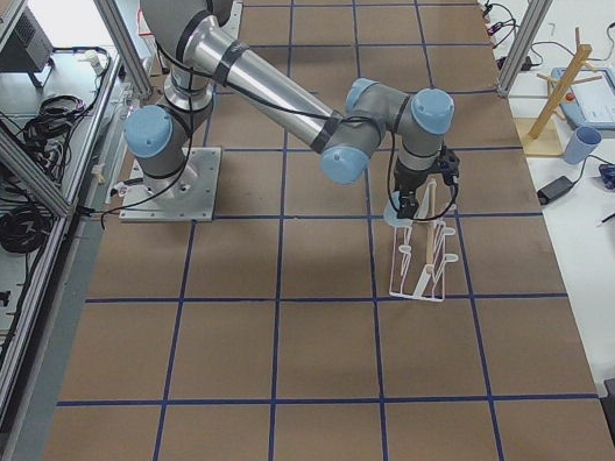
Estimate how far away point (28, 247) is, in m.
1.861
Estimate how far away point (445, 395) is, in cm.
94.8
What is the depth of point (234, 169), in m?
1.261
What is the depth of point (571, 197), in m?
1.298
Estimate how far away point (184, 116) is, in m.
1.086
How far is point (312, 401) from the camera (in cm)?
94.4
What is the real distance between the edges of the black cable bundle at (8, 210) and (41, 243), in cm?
23.5
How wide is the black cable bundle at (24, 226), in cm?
22.1
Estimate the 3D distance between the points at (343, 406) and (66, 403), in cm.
60.5
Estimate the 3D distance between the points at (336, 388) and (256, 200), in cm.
55.0
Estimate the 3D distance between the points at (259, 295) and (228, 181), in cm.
37.2
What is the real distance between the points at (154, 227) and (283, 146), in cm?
44.4
